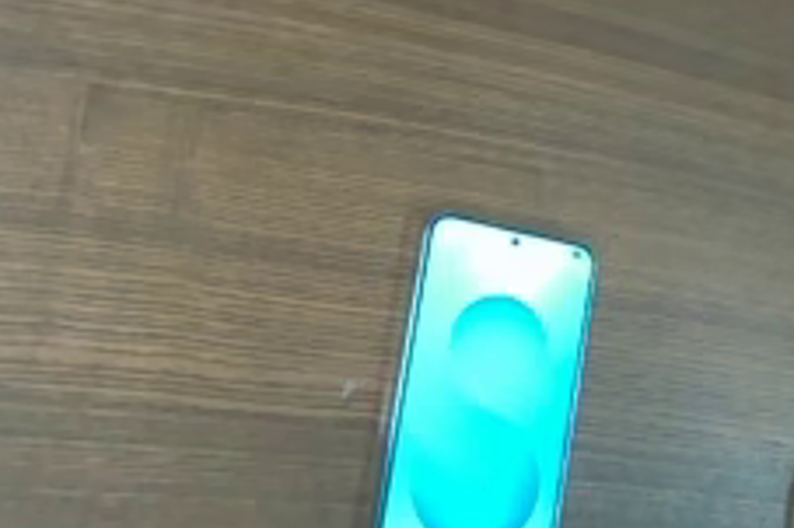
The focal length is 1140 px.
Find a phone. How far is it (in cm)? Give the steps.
Pixel: (505, 281)
Endpoints: (394, 410), (570, 435)
Size in the image = √((570 - 394)² + (435 - 410)²) = 178 px
Actual size ≈ 6.9 cm
Distance = focal length · actual size / size in the image = 1140 · 6.9 / 178 = 44.2 cm
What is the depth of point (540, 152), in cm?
44.4
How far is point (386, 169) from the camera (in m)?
0.418
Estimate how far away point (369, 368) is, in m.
0.412
